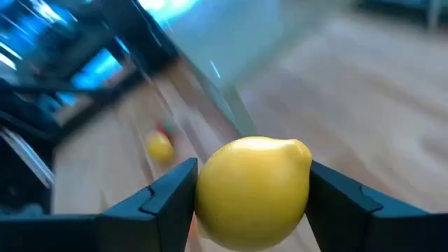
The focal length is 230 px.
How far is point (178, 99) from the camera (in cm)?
49.6
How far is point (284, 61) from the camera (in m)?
0.43
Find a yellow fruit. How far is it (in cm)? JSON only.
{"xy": [253, 187], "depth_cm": 7.6}
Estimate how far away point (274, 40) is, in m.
0.23
